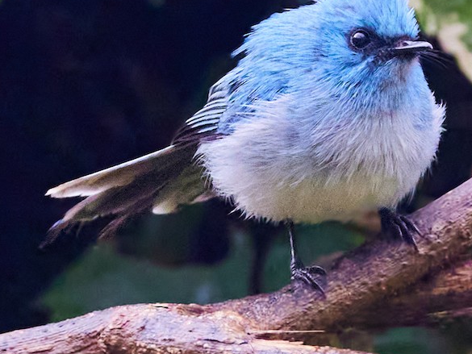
Q1. Work out how far the bird at pixel (298, 124) is from the camera's viewpoint. Report lengths in mm.
A1. 309 mm

Q2. Tell me whether the surface at (390, 165) is closer to the camera than the surface at (62, 54). Write 1 for yes and 0 for no.
A2. 1

Q3. depth of the surface at (347, 181)
Report lengths in mm.
A3. 305 mm

Q4. Length of the straight line joining the bird at pixel (298, 124) and the surface at (390, 165) (mm)?
A4. 23 mm

Q5. depth of the surface at (325, 109)
Report lengths in mm.
A5. 308 mm

